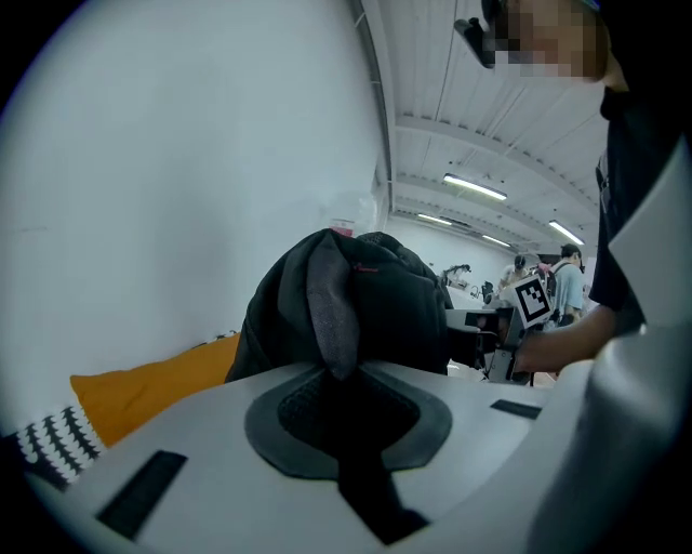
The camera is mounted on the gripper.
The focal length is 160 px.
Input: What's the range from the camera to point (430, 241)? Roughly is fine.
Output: 211 inches.
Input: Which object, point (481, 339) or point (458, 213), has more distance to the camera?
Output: Point (458, 213).
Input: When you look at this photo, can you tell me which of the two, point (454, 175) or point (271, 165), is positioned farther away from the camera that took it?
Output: Point (454, 175).
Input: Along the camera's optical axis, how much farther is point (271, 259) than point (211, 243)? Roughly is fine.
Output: 12 inches.
